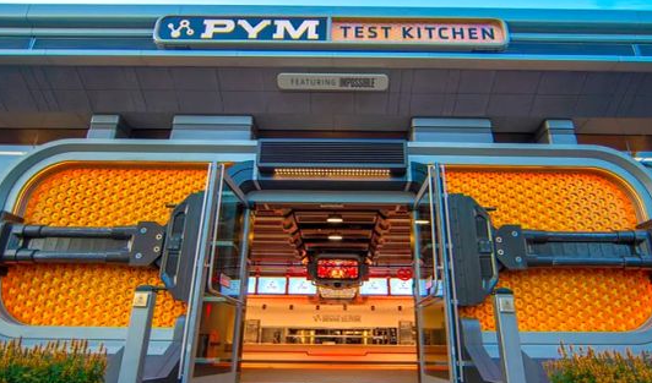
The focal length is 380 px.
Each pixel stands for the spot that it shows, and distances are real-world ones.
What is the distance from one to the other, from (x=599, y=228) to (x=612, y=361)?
2.83 meters

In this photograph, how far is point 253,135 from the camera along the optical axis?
6.69 metres

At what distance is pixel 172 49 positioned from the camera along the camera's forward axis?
6071mm

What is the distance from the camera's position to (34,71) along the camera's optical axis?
618 cm

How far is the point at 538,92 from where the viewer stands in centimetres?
609

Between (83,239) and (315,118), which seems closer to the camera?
(83,239)

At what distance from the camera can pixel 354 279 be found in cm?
1123

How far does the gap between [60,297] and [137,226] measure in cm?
148

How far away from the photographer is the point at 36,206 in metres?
5.98

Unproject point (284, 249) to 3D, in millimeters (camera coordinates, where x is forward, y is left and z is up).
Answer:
(12699, 1368, -1949)

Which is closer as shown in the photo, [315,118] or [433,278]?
[433,278]

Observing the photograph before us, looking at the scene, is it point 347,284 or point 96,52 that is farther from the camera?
point 347,284

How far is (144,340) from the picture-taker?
10.4ft

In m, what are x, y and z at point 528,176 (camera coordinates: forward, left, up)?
(5.93, -3.27, 0.24)

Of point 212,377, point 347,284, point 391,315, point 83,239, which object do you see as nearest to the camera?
point 212,377

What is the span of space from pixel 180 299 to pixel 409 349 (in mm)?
10809

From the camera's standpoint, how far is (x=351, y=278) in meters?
11.2

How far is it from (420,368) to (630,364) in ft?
8.35

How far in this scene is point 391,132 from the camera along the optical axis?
700cm

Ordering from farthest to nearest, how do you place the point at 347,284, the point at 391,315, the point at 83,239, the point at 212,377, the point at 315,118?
the point at 391,315, the point at 347,284, the point at 315,118, the point at 83,239, the point at 212,377

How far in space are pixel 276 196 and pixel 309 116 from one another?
1.58 meters

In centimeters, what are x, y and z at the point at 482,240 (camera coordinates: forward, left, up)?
(503, -214, -67)

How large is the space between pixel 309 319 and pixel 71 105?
1204 cm
